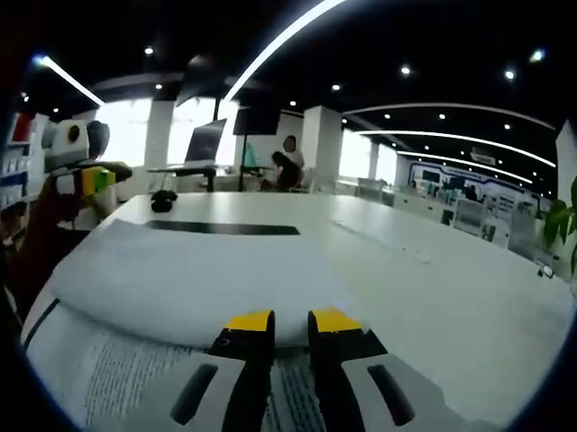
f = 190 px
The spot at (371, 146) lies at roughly 524.0 cm from the camera.
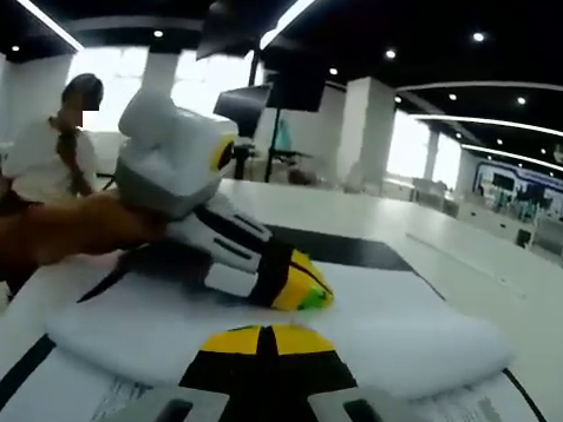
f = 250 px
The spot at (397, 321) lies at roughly 17.9 cm from the camera.
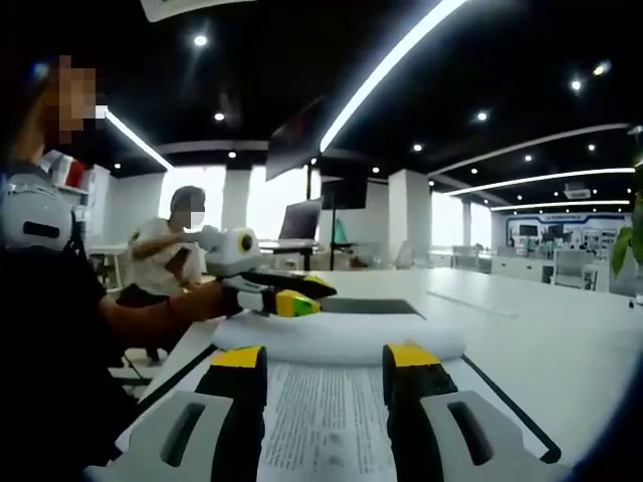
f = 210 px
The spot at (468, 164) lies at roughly 367.4 cm from the camera.
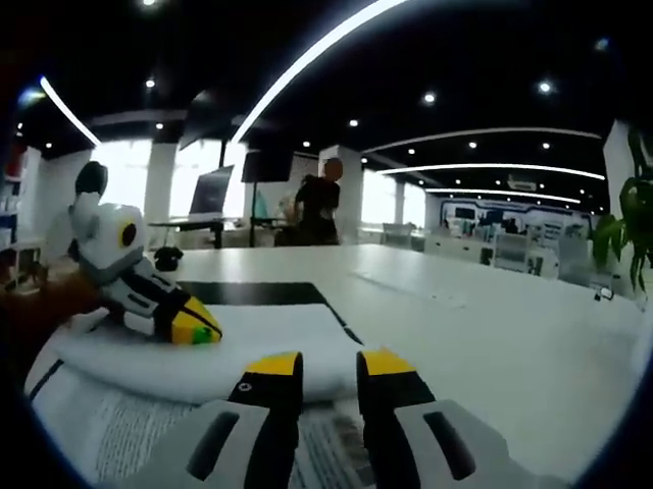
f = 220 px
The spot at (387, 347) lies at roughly 19.8 cm from the camera.
